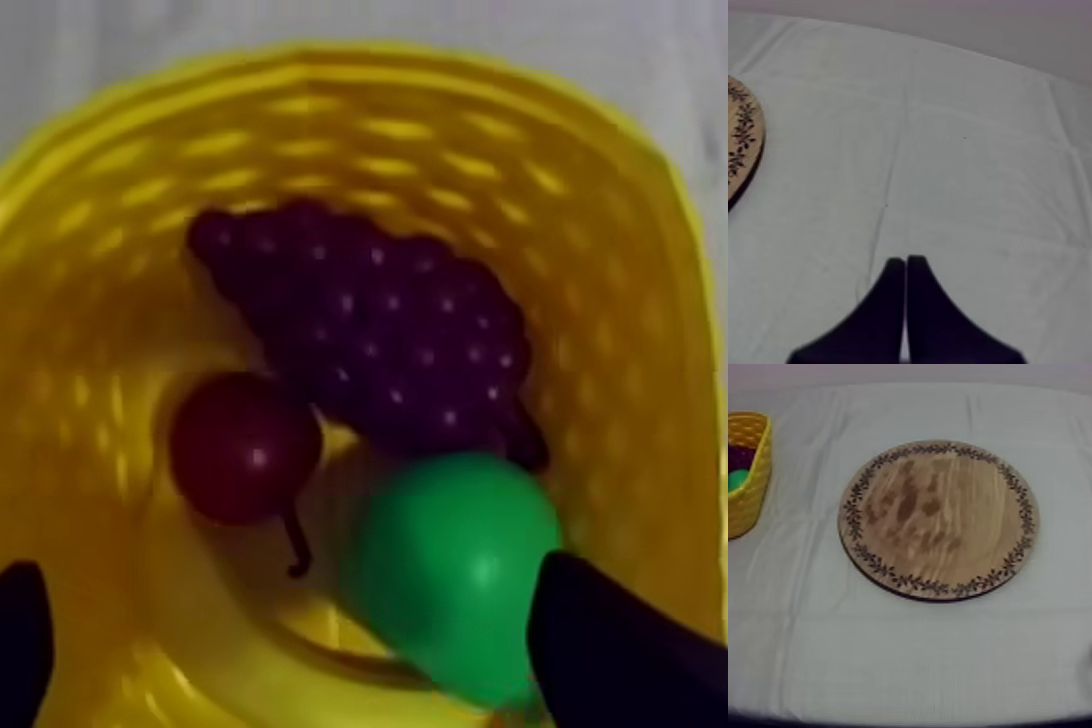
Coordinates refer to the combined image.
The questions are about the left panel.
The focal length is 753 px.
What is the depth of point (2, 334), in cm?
19.9
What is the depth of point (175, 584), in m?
0.261
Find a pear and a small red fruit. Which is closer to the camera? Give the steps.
Pear: at (449, 563), depth ≈ 21.4 cm
Small red fruit: at (242, 446), depth ≈ 23.7 cm
Depths: 21.4 < 23.7
Answer: pear
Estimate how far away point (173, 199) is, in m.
0.235
